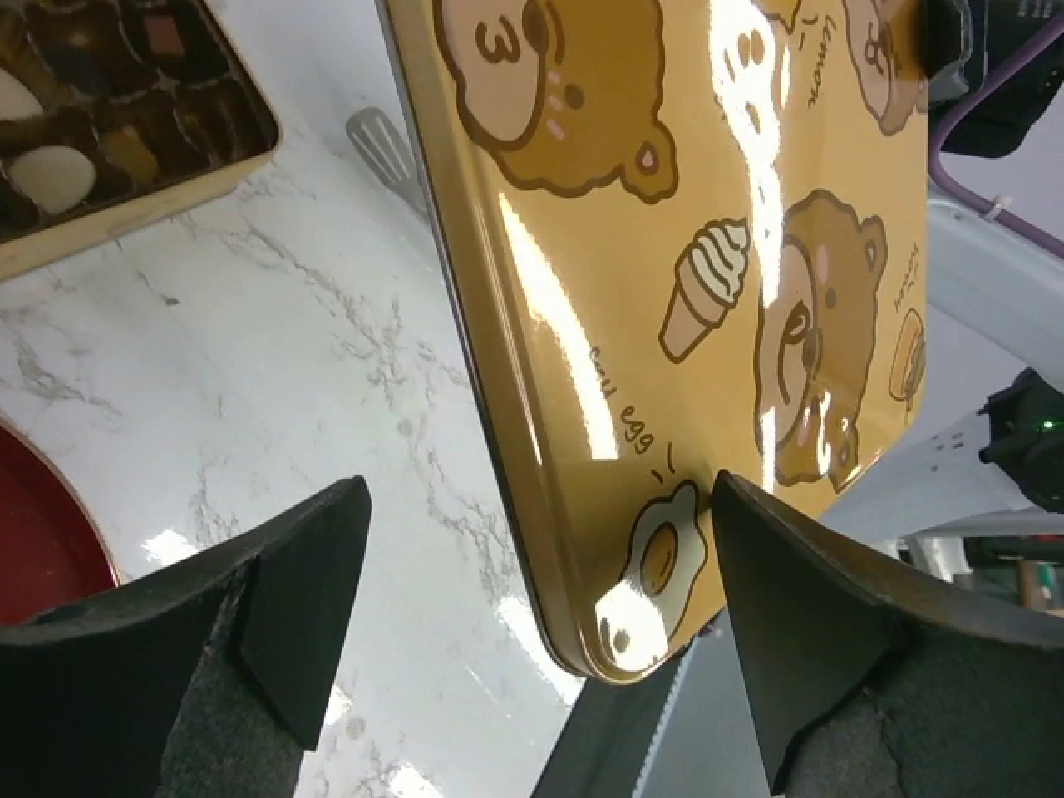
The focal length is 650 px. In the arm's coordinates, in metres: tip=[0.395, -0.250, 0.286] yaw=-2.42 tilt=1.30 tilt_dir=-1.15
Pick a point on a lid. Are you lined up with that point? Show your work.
Lid: at (677, 183)
Where the gripper would land if lowered vertically: (534, 482)
Error right in the picture ≈ -0.003 m
Error up in the picture ≈ 0.056 m
Picture right, in the arm's axes = (cos(yaw), sin(yaw)) = (cos(-2.42), sin(-2.42)) = (-0.751, -0.661)
Picture up, in the arm's axes = (-sin(yaw), cos(yaw)) = (0.661, -0.751)
Move = error right * picture right + error up * picture up = -0.003 * (-0.751, -0.661) + 0.056 * (0.661, -0.751) = (0.039, -0.040) m
Target = tip + move = (0.395, -0.250) + (0.039, -0.040) = (0.434, -0.290) m
Distance to move = sqrt(0.039^2 + (-0.040)^2) = 0.056 m
Lined up (within 0.02 m)? 0.056 >= 0.02, so no
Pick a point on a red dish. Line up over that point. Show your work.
Red dish: at (54, 557)
Where the gripper would land if lowered vertically: (534, 482)
Error right in the picture ≈ -0.043 m
Error up in the picture ≈ -0.008 m
Picture right, in the arm's axes = (cos(yaw), sin(yaw)) = (cos(-2.42), sin(-2.42)) = (-0.751, -0.661)
Picture up, in the arm's axes = (-sin(yaw), cos(yaw)) = (0.661, -0.751)
Move = error right * picture right + error up * picture up = -0.043 * (-0.751, -0.661) + (-0.008) * (0.661, -0.751) = (0.027, 0.034) m
Target = tip + move = (0.395, -0.250) + (0.027, 0.034) = (0.422, -0.216) m
Distance to move = sqrt(0.027^2 + 0.034^2) = 0.043 m
Already lined up (within 0.02 m)? 0.043 >= 0.02, so no
